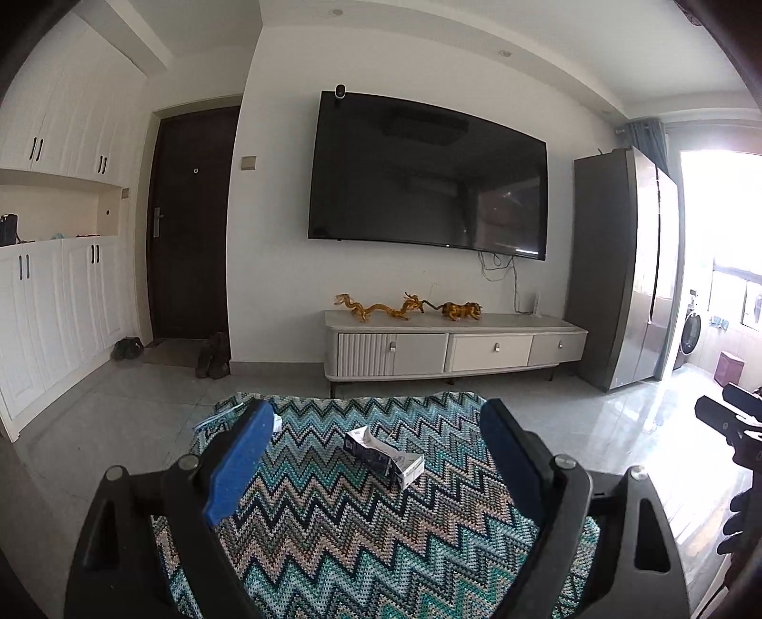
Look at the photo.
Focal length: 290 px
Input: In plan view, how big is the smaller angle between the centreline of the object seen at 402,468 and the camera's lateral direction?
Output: 40 deg
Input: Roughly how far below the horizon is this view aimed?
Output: 13 deg
